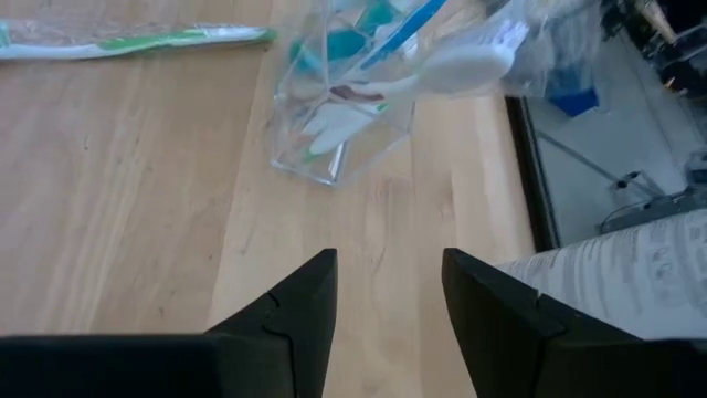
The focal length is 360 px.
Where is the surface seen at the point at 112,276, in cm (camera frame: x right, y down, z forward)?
(-11.3, 3.6, 16.4)

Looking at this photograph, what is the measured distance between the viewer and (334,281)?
0.094 m

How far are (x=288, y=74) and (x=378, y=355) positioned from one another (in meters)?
0.205

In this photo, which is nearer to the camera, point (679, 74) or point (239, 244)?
point (239, 244)

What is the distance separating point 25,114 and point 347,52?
170 mm

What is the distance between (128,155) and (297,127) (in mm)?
109

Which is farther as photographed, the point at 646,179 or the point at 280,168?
the point at 646,179

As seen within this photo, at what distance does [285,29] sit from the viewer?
0.950 feet

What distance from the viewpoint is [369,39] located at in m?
0.214

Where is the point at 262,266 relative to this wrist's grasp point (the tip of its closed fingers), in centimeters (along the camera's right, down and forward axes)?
(-6.4, 2.0, 9.5)

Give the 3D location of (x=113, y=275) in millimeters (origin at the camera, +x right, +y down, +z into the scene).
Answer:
(-113, 35, 165)

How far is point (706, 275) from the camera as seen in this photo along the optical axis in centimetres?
16.5

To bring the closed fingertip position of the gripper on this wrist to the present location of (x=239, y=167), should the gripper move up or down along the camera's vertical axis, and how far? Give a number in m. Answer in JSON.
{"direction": "up", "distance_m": 0.039}

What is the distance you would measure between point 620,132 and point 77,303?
13.726 ft

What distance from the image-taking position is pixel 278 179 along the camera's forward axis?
9.14 inches

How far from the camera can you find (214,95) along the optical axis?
0.231 m

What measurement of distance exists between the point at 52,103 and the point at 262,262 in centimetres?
13.4

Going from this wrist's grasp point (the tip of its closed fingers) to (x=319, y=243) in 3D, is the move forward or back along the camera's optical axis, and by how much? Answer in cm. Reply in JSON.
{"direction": "forward", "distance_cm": 12.1}

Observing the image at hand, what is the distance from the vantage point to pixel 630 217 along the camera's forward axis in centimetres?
237.6

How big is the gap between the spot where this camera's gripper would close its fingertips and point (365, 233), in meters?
0.144

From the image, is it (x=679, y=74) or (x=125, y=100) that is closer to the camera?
(x=125, y=100)

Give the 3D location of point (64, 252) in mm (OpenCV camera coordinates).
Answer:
(-131, 23, 158)

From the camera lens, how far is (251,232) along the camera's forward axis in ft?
0.683

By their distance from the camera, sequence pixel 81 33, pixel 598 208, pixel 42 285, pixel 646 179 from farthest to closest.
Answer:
pixel 646 179, pixel 598 208, pixel 81 33, pixel 42 285

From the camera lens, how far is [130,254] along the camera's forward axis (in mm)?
172

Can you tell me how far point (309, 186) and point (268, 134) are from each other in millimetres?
45

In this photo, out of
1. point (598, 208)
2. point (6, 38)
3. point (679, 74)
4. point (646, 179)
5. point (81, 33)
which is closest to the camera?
point (6, 38)
